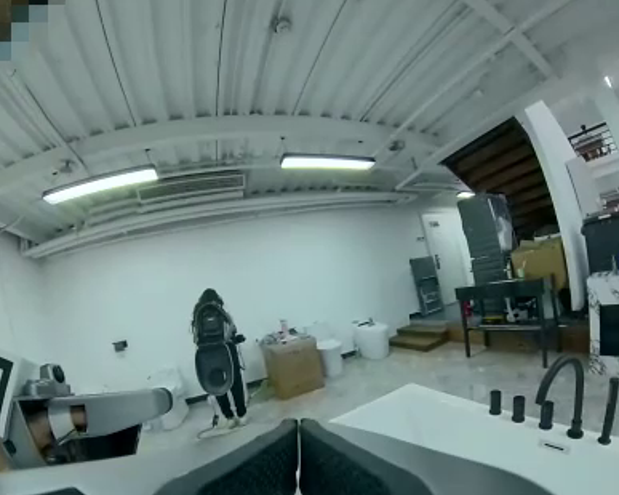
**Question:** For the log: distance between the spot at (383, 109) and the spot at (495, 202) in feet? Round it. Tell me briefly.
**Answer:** That's roughly 6 feet.

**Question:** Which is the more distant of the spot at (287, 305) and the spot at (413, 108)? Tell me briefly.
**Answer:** The spot at (287, 305) is the more distant one.

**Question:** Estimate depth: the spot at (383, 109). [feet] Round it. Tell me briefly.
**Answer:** 8 feet from the camera.

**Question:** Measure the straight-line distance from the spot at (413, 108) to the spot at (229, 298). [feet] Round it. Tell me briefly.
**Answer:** About 11 feet, straight-line.

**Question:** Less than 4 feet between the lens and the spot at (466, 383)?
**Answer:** no

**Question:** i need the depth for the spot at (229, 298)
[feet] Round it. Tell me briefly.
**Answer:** It's roughly 11 feet from the lens.

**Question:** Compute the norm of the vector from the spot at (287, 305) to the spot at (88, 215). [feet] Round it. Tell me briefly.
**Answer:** Around 10 feet.

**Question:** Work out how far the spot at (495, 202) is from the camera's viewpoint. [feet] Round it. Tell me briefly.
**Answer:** 9 feet or so.

